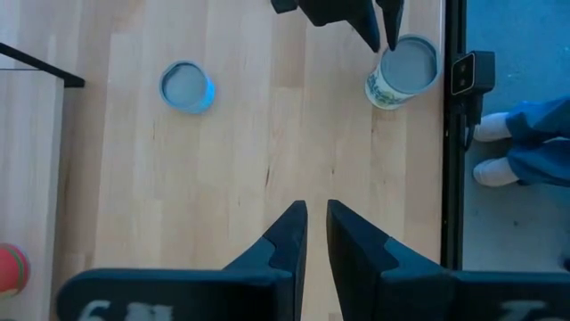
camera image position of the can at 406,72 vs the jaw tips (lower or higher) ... higher
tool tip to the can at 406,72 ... 27.1 centimetres
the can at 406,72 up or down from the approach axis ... up
